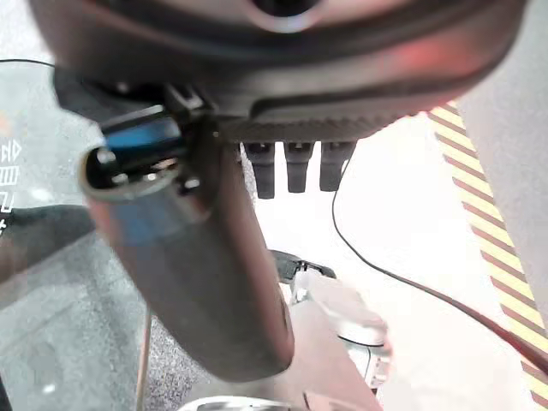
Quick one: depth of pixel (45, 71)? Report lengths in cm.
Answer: 48.2 centimeters.
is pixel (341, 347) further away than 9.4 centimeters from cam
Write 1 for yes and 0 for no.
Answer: 1
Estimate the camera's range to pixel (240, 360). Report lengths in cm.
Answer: 8.5 centimeters.
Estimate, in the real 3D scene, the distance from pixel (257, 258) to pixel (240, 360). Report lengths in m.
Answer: 0.038 meters.
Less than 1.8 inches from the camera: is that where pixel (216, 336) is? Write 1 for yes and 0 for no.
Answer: 0
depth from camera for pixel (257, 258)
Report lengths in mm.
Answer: 73 millimeters.
